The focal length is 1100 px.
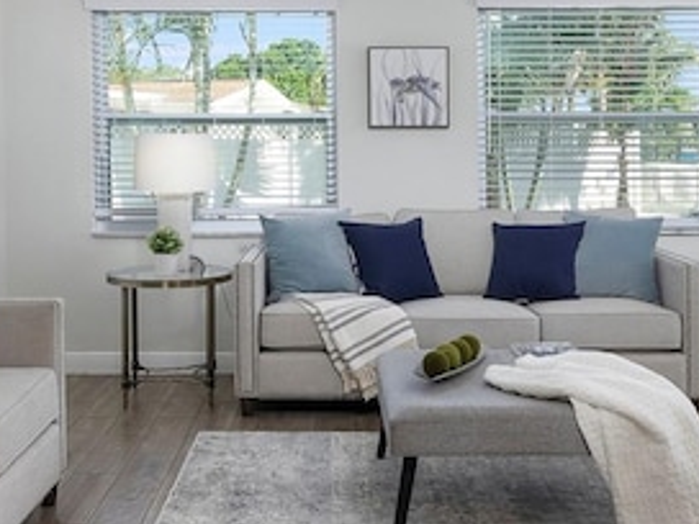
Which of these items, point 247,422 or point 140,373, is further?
point 140,373

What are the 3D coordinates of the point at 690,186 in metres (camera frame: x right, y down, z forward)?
(1.87, -0.42, 5.92)

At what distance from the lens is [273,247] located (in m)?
5.29

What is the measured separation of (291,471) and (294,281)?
1357mm

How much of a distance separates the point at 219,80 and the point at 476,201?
1.54 meters

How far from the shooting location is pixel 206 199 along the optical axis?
606 cm

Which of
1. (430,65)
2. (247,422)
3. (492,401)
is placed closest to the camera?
(492,401)

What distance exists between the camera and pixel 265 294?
17.1ft

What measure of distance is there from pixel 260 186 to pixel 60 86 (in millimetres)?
1192

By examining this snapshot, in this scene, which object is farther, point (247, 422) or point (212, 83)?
point (212, 83)

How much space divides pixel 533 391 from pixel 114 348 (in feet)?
11.4

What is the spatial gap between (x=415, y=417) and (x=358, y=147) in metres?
3.03

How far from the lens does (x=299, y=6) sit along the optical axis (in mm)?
5868

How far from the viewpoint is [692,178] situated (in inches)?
233

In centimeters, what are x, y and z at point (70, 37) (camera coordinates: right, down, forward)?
(-149, -121, 598)

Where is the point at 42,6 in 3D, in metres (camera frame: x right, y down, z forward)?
(-1.63, -1.37, 5.97)

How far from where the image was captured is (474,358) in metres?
3.62

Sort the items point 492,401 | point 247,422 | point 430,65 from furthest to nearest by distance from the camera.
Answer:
point 430,65 → point 247,422 → point 492,401

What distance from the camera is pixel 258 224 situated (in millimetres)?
6015

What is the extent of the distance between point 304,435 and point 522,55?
251 cm

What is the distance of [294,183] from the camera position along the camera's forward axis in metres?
6.02

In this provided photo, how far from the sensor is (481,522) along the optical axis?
3410 millimetres

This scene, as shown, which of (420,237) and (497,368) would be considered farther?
(420,237)
